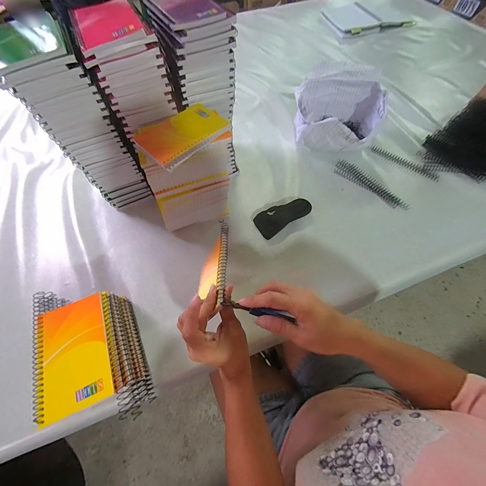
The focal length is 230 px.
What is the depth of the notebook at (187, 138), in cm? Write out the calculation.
Endpoints: (149, 157), (215, 111)
True size ≈ 12.6 cm
Size in pixels = sqrt((215 - 149)^2 + (157 - 111)^2) = 80 px
Depth = focal length * true size / size in pixels = 230 * 12.6 / 80 = 36.2 cm
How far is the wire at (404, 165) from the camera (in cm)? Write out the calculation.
Endpoints: (370, 148), (438, 177)
True size ≈ 17.9 cm
Size in pixels = sqrt((438 - 370)^2 + (177 - 148)^2) = 74 px
Depth = focal length * true size / size in pixels = 230 * 17.9 / 74 = 55.6 cm
